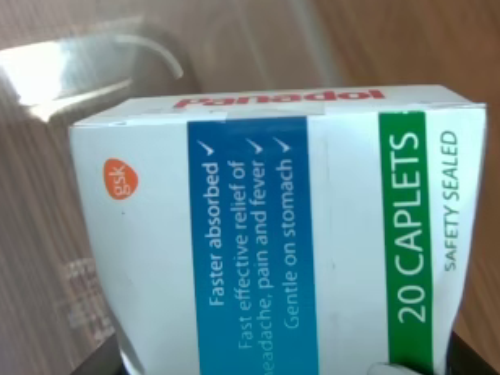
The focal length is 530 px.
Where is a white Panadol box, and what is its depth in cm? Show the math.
Location: (280, 202)
Opposite edges: (96, 256), (466, 256)
Size in the image = 466 - 96 = 370 px
Actual size ~ 4.9 cm
Depth = focal length * actual size / size in the image = 530 * 4.9 / 370 = 7.0 cm
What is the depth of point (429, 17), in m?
0.288
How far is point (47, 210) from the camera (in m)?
0.201
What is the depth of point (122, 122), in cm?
6.6
